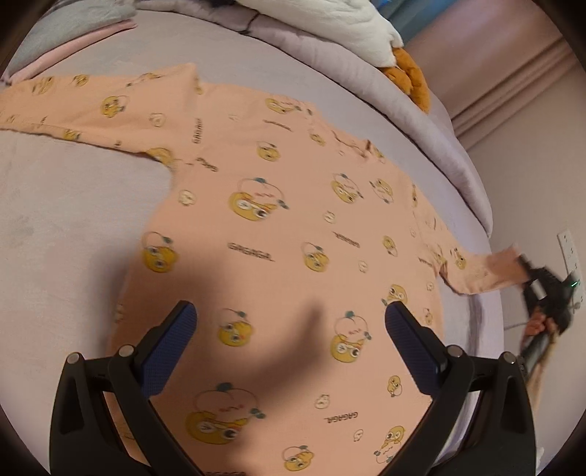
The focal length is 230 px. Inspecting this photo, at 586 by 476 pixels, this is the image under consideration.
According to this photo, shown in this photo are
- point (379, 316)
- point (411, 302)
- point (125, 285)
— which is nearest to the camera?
point (125, 285)

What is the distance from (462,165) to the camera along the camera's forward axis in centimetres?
51.6

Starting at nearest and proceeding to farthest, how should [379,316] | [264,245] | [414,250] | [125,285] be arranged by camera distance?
[125,285] → [264,245] → [379,316] → [414,250]

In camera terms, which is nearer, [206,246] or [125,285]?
[125,285]

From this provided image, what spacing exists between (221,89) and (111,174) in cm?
16.9

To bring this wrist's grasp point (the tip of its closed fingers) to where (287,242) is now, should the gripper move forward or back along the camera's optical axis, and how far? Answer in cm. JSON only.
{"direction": "forward", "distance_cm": 4.8}

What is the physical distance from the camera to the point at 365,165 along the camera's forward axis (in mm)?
298

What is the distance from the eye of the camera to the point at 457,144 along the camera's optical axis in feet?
2.274

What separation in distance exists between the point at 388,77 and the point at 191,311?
743 millimetres

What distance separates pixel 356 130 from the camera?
34.4 centimetres

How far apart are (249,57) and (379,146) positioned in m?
0.285

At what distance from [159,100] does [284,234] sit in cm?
17.1

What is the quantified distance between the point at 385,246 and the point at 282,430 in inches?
8.46

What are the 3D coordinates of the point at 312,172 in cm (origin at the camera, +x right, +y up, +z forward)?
(2.0, 7.0, 23.1)

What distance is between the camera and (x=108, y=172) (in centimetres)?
12.2

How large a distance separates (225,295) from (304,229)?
0.294ft

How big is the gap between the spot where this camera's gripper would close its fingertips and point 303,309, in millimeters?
36

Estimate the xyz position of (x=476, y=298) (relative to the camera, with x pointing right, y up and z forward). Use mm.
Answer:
(424, -138, 381)

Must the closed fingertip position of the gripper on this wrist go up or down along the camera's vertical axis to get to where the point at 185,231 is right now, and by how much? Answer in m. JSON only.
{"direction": "up", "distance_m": 0.040}

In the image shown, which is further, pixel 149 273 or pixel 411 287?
pixel 411 287

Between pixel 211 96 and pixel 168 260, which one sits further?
pixel 211 96

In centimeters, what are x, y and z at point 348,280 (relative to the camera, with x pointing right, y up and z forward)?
(5.0, -3.7, 19.6)

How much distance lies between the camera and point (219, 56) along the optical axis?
25.1cm

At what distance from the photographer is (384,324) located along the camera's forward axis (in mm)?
198

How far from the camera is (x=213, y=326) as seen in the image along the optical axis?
12.4cm

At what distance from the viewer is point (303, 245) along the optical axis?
185mm

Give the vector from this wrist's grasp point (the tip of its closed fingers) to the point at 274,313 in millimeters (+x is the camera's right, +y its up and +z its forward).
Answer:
(-13, -16, 18)
